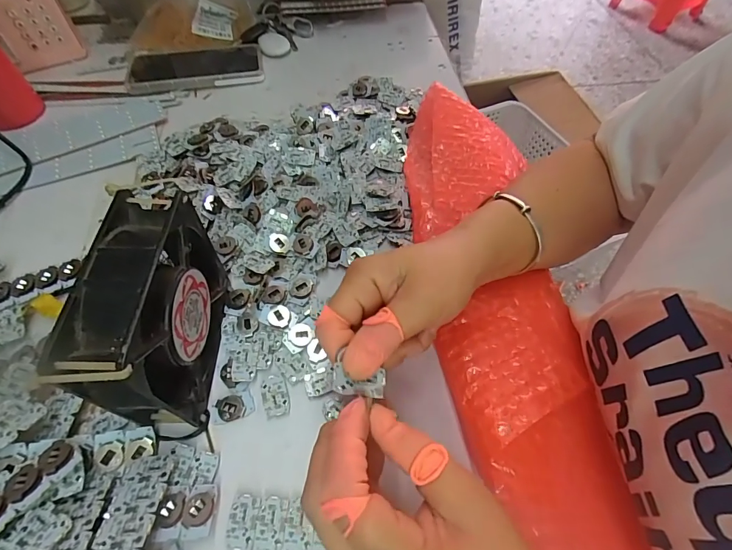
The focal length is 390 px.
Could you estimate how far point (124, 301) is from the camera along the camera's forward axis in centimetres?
19.9

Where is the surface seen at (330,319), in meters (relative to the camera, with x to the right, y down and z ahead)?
(-0.020, 0.026, 0.223)

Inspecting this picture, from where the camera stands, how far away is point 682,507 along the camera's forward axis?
0.17 metres

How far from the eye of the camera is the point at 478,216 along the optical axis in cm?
28.6

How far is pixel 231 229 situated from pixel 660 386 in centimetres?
32.8

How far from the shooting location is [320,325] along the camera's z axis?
0.741 feet

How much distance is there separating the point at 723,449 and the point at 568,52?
2199mm

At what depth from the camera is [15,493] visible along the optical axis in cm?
21.9

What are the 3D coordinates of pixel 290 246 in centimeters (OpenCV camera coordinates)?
(-6.7, -2.5, 34.5)

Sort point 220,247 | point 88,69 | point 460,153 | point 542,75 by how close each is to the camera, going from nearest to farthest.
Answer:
point 220,247 < point 460,153 < point 88,69 < point 542,75

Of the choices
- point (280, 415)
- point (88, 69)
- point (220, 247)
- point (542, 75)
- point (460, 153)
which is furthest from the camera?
point (542, 75)

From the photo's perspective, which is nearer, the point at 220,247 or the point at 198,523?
the point at 198,523

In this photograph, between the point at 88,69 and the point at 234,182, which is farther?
the point at 88,69

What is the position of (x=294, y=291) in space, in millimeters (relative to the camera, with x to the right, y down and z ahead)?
(-60, 13, 323)

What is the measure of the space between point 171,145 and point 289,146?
134 millimetres

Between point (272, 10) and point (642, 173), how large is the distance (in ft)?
1.73

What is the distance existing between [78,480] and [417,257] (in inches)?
9.82

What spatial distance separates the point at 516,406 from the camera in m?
0.24

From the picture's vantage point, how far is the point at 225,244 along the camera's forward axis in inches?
13.42

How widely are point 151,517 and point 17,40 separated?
1.896ft

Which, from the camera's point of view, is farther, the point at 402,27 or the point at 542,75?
the point at 542,75

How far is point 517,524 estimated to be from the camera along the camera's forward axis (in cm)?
22.2

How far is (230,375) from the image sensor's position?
0.954 ft
